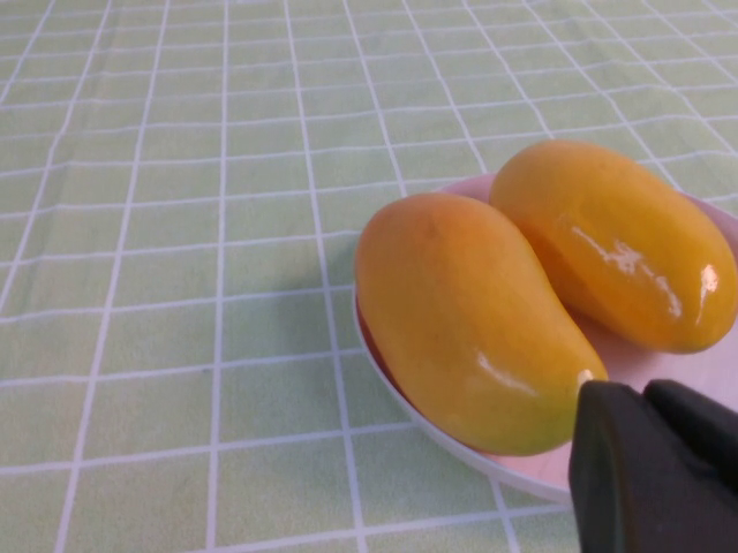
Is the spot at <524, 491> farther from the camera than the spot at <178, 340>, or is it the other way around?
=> It's the spot at <178, 340>.
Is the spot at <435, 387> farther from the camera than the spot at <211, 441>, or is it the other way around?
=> It's the spot at <211, 441>.
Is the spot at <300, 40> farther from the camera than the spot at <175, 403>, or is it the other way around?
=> It's the spot at <300, 40>.
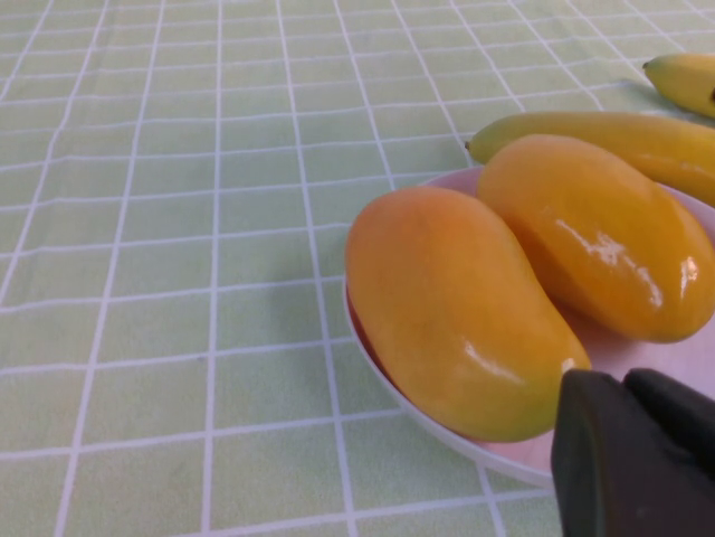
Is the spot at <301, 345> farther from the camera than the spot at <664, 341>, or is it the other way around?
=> It's the spot at <301, 345>.
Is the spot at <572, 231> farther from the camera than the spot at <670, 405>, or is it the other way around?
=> It's the spot at <572, 231>.
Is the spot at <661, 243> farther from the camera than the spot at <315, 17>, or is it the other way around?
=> It's the spot at <315, 17>.
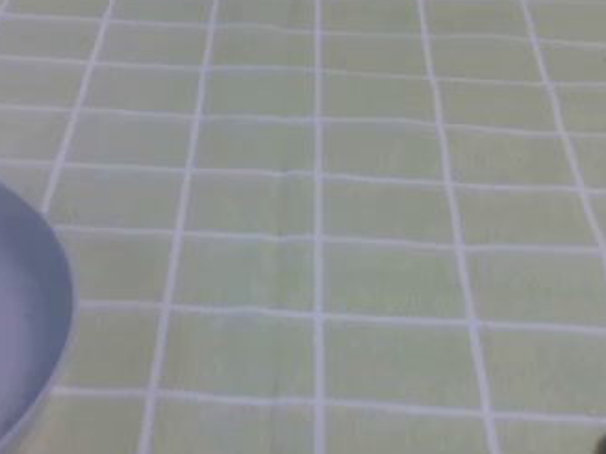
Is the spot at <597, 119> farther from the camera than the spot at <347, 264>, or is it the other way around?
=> It's the spot at <597, 119>.
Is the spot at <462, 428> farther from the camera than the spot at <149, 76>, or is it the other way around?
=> It's the spot at <149, 76>.
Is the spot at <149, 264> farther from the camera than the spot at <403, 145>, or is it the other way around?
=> It's the spot at <403, 145>.
